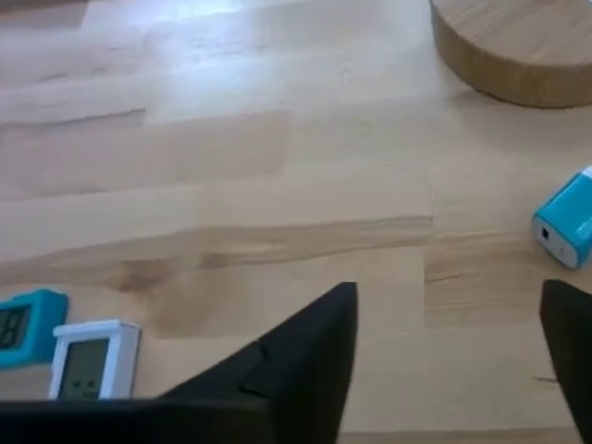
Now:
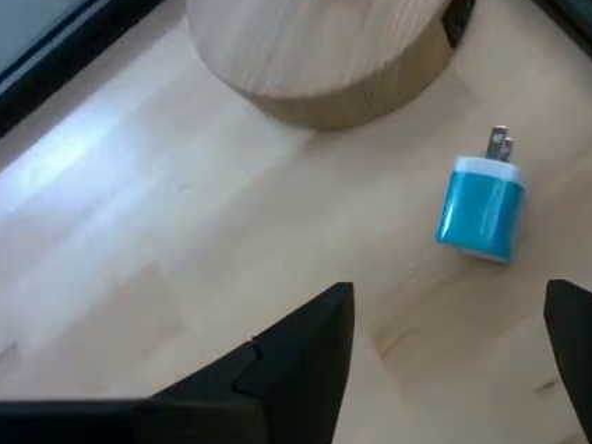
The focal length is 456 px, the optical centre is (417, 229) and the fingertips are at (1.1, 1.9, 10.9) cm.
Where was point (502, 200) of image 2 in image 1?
out of view
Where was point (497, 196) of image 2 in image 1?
out of view
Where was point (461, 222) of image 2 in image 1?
[565, 211]
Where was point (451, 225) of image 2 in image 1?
[556, 209]
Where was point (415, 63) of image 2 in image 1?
[589, 80]
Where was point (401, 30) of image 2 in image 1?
out of view
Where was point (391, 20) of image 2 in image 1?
out of view
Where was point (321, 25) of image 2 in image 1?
[536, 11]
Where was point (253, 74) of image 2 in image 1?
[462, 16]
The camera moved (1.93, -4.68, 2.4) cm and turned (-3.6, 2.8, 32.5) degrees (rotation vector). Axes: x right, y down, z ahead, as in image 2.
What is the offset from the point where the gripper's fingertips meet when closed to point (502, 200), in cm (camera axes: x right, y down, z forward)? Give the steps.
In image 1: out of view, so can't triangulate
Depth by eye ≈ 17.1 cm
Right of the camera = (x − centre x) × depth ÷ focal length = (502 − 417) × 17.1 ÷ 456 = 3.2 cm
Down from the camera = (y − centre y) × depth ÷ focal length = (200 − 229) × 17.1 ÷ 456 = -1.1 cm
From the fingertips = (right, down, depth) − fingertips = (3.2, -1.1, 17.1) − (1.1, 1.9, 10.9) = (2.1, -3.0, 6.2) cm
Between the fingers? no
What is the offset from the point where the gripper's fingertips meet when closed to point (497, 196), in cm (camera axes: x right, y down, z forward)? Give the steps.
In image 1: out of view, so can't triangulate
Depth by eye ≈ 17.1 cm
Right of the camera = (x − centre x) × depth ÷ focal length = (497 − 417) × 17.1 ÷ 456 = 3.0 cm
Down from the camera = (y − centre y) × depth ÷ focal length = (196 − 229) × 17.1 ÷ 456 = -1.2 cm
From the fingertips = (right, down, depth) − fingertips = (3.0, -1.2, 17.1) − (1.1, 1.9, 10.9) = (1.9, -3.1, 6.2) cm
Between the fingers? no
